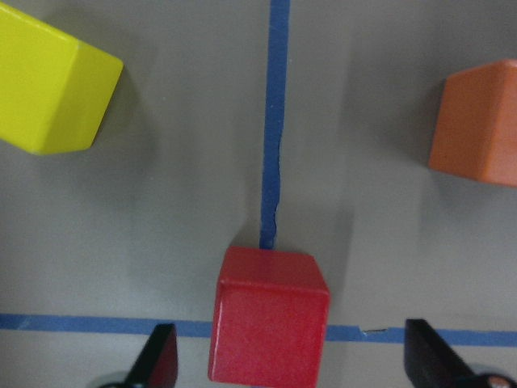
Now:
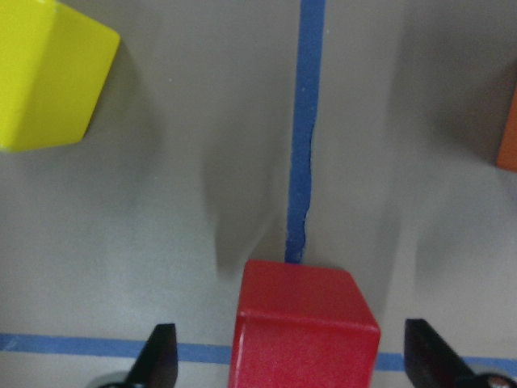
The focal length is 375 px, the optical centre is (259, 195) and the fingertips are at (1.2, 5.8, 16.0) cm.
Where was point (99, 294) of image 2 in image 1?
[102, 278]
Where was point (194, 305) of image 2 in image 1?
[183, 286]
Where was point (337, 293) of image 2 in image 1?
[299, 268]
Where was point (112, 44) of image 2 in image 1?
[117, 70]
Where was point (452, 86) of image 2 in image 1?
[391, 102]
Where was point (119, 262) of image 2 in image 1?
[120, 250]
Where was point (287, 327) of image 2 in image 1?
[258, 292]
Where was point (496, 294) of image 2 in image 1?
[434, 274]
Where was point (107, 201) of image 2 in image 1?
[110, 198]
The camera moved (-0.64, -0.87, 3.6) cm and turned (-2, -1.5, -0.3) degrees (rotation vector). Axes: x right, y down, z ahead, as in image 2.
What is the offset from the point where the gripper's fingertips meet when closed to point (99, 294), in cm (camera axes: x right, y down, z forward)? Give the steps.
Same point in image 1: (102, 278)
Lens distortion: small
Corrected for the turn = (102, 278) rotated by (2, 1.5, 0.3) degrees = (114, 263)
Shift in y = 263 - 294 = -31 px
Pixels from centre = 263 - 195 = 68 px
Depth = (focal length * move down - pixels from centre * move ahead) / shift = (375 * (-0.87) - 68 * 3.6) / (-31) = (-326.25 - 244.8) / (-31) = -571.05 / (-31) = 18.4 cm
Right of the camera = (x - centre x) * depth / focal length = (99 - 259) * 18.4 / 375 = -7.9 cm
Down from the camera = (y - centre y) * depth / focal length = (294 - 195) * 18.4 / 375 = 4.9 cm
Offset = (right, down, depth) - fingertips = (-7.9, 4.9, 18.4) - (1.2, 5.8, 16.0) = (-9.1, -0.9, 2.4) cm
Between the fingers? no
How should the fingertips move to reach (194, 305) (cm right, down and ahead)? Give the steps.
Same point in image 1: (183, 286)
Lens distortion: small
Corrected for the turn = (183, 286) rotated by (2, 1.5, 0.3) degrees = (193, 271)
Shift in y = 271 - 305 = -34 px
Pixels from centre = 271 - 195 = 76 px
Depth = (focal length * move down - pixels from centre * move ahead) / shift = (375 * (-0.87) - 76 * 3.6) / (-34) = (-326.25 - 273.6) / (-34) = -599.85 / (-34) = 17.6 cm
Right of the camera = (x - centre x) * depth / focal length = (194 - 259) * 17.6 / 375 = -3.1 cm
Down from the camera = (y - centre y) * depth / focal length = (305 - 195) * 17.6 / 375 = 5.2 cm
Offset = (right, down, depth) - fingertips = (-3.1, 5.2, 17.6) - (1.2, 5.8, 16.0) = (-4.3, -0.6, 1.6) cm
Between the fingers? no
